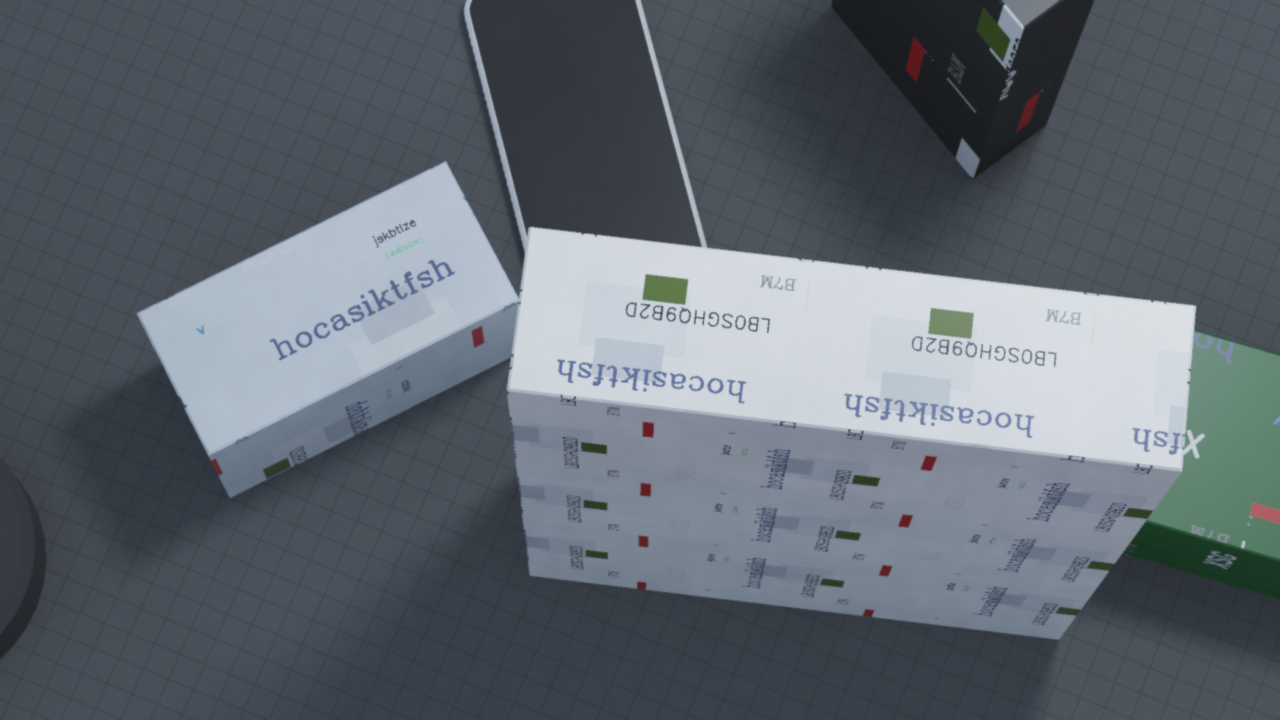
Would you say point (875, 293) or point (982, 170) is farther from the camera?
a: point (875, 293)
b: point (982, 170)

b

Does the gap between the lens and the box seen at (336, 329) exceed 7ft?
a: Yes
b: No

b

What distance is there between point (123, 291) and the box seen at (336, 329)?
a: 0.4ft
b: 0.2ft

a

